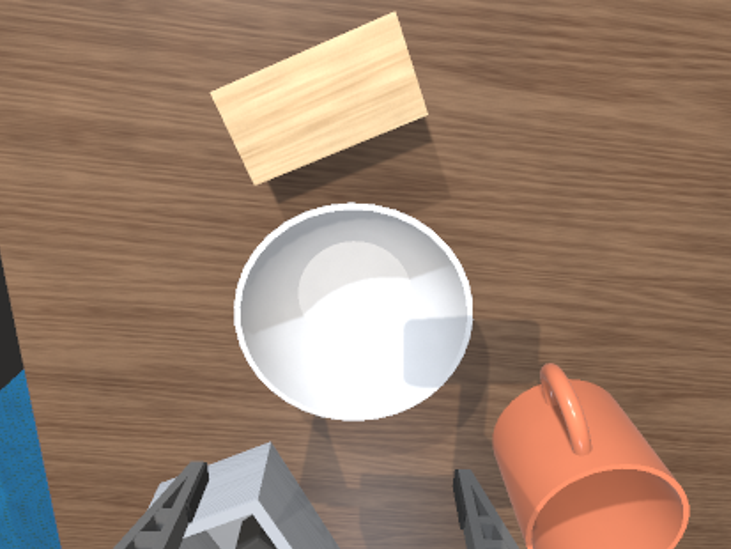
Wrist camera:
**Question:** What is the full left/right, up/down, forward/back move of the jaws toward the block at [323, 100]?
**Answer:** Left: 0.8 centimetres, up: 10.3 centimetres, forward: 12.0 centimetres

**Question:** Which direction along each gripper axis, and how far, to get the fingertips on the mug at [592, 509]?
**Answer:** Right: 15.3 centimetres, down: 14.0 centimetres, forward: 13.0 centimetres

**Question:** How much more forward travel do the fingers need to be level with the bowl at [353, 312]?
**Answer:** 15.2 centimetres

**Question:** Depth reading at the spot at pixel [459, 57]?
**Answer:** 26.2 centimetres

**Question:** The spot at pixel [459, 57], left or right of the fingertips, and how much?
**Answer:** Right: 5.4 centimetres

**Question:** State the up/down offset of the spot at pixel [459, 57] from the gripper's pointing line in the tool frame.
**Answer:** Up: 12.0 centimetres

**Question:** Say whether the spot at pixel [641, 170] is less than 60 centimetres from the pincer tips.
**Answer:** Yes

